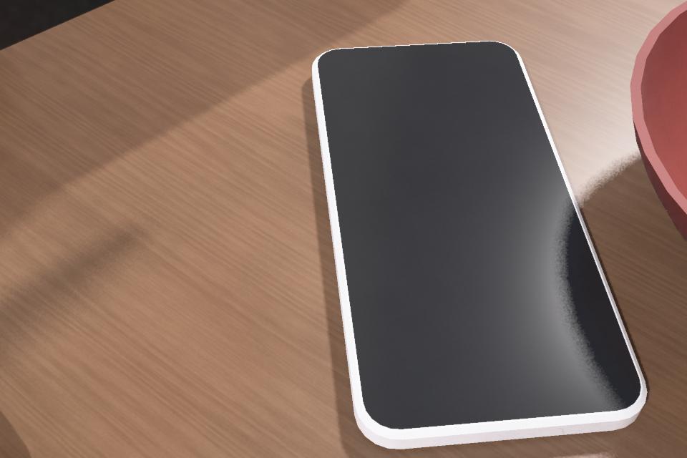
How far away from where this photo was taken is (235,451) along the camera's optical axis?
0.728 ft

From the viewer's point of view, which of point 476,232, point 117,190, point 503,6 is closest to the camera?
point 476,232

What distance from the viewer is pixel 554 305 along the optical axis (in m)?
0.243

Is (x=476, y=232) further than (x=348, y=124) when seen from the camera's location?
No

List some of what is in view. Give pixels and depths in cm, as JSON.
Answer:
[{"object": "phone", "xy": [463, 253], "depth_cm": 25.5}]

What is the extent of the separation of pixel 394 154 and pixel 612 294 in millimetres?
80

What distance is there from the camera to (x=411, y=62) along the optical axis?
1.031 ft

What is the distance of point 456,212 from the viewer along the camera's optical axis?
26.6 centimetres

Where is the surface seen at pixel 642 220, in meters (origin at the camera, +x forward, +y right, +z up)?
(0.276, 0.094, 0.003)

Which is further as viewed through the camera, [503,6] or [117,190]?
[503,6]

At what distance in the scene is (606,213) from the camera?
27.8 cm

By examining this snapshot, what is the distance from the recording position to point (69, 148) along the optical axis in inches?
11.57

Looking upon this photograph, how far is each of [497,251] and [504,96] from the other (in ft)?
0.231

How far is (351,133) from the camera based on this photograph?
0.289m

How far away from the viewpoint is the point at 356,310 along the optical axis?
24.1 cm

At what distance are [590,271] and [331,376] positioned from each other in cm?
8.0

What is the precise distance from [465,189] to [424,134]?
0.027 meters

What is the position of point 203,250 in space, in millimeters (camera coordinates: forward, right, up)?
(265, -42, -7)
